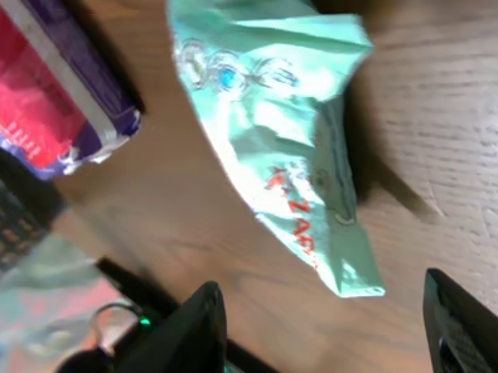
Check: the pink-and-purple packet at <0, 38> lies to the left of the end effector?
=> Yes
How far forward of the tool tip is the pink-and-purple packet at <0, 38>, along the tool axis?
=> 126 mm ahead.
